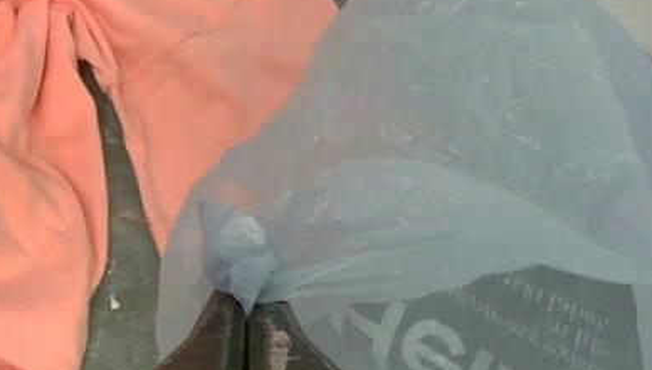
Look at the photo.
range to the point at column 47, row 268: 34.1 cm
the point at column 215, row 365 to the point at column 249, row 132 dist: 34.8 cm
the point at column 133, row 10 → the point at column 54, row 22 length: 4.5 cm
